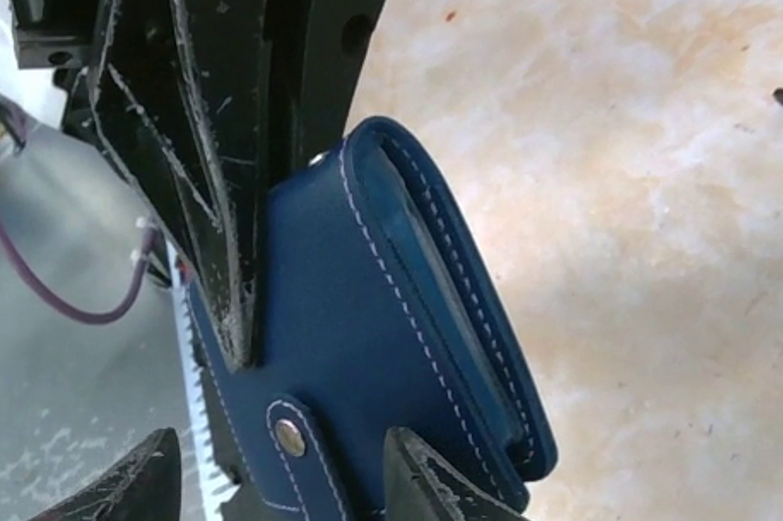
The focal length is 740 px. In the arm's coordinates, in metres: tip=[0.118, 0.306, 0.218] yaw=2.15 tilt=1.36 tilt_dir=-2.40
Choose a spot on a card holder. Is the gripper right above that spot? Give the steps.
Card holder: at (390, 345)
Where the gripper would land: (341, 466)
Offset right in the image ≈ 0.027 m
Offset up in the image ≈ 0.014 m
Image right, in the arm's axes = (cos(yaw), sin(yaw)) = (cos(2.15), sin(2.15)) = (-0.547, 0.837)
Image up, in the arm's axes = (-sin(yaw), cos(yaw)) = (-0.837, -0.547)
Move = offset right × image right + offset up × image up = 0.027 × (-0.547, 0.837) + 0.014 × (-0.837, -0.547) = (-0.026, 0.015) m
Goal = tip + move = (0.118, 0.306) + (-0.026, 0.015) = (0.092, 0.321) m
Length of the move = √((-0.026)² + 0.015²) = 0.030 m
Lined up (within 0.02 m)? 0.030 ≥ 0.02, so no
